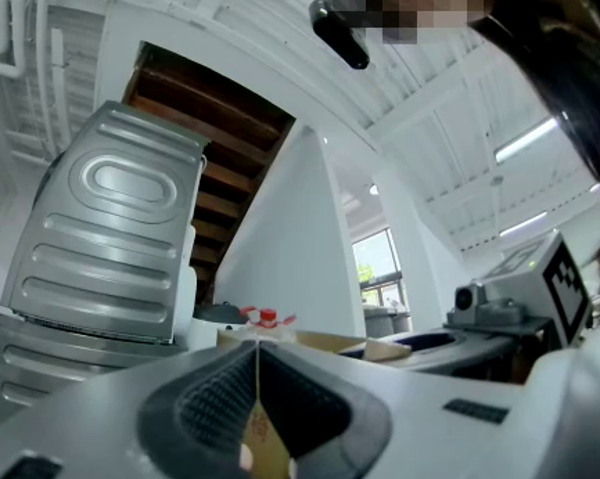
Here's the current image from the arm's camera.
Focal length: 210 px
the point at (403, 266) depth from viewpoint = 6 ft
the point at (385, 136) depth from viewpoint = 6 ft
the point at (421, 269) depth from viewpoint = 5 ft
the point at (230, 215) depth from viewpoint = 6 ft
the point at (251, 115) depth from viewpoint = 5 ft
